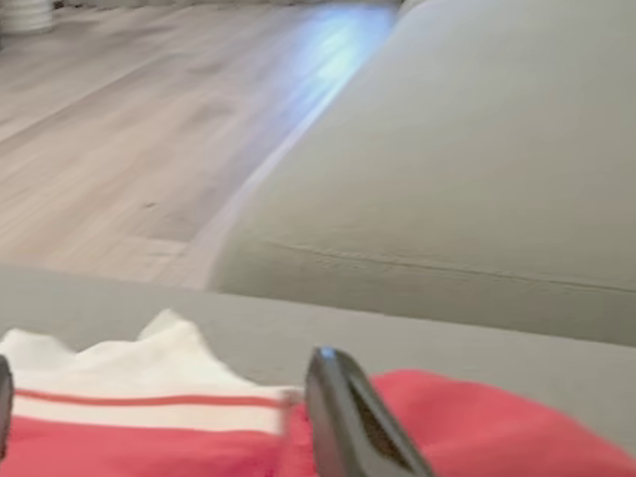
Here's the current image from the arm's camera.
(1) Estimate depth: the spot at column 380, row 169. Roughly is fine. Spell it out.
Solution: Twenty-four inches.
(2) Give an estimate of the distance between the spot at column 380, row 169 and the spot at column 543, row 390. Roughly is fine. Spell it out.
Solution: Twelve inches.
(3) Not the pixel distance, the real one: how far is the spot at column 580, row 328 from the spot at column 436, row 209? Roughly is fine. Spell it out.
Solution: Five inches.
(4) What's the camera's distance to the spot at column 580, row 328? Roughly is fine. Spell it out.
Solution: Nineteen inches.
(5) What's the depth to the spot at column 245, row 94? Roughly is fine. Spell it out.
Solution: Eighty-seven inches.
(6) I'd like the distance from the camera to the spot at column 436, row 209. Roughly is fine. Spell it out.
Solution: Twenty-one inches.
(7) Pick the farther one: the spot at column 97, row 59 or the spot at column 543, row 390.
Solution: The spot at column 97, row 59.
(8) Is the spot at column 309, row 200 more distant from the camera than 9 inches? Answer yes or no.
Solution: Yes.
